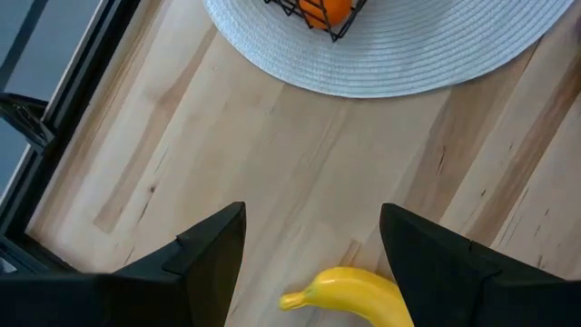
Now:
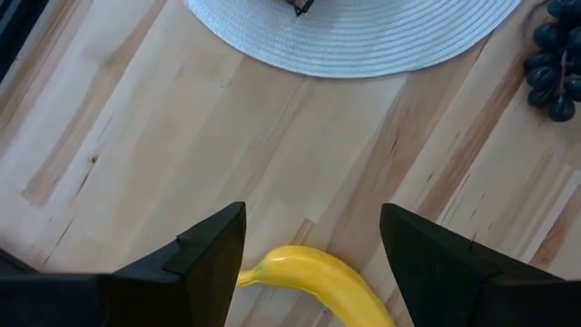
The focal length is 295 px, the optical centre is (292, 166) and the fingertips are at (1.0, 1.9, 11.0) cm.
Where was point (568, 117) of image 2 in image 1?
out of view
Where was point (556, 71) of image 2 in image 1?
out of view
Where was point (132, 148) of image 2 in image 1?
[186, 177]
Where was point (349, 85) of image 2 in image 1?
[389, 104]
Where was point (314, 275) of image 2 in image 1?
[363, 297]
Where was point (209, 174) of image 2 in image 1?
[256, 201]
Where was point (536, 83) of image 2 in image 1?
out of view
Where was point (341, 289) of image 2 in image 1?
[392, 311]
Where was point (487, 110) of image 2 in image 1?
[543, 118]
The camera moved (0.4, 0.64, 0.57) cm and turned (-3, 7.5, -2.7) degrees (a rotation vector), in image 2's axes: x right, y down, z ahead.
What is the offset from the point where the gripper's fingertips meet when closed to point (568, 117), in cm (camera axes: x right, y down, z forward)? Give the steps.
Match in image 1: out of view, so can't triangulate
Estimated depth ≈ 24.2 cm
Right of the camera ≈ 23.0 cm
Down from the camera ≈ -4.0 cm
Offset = (right, down, depth) − fingertips = (23.0, -4.0, 24.2) − (1.0, 1.9, 11.0) = (22.0, -5.9, 13.2) cm
Is that point where the fingertips would close? no
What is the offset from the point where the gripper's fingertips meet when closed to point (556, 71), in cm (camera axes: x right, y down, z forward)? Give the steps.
Match in image 1: out of view, so can't triangulate
Estimated depth ≈ 23.6 cm
Right of the camera ≈ 21.4 cm
Down from the camera ≈ -7.7 cm
Offset = (right, down, depth) − fingertips = (21.4, -7.7, 23.6) − (1.0, 1.9, 11.0) = (20.4, -9.6, 12.6) cm
Is that point where the fingertips would close? no
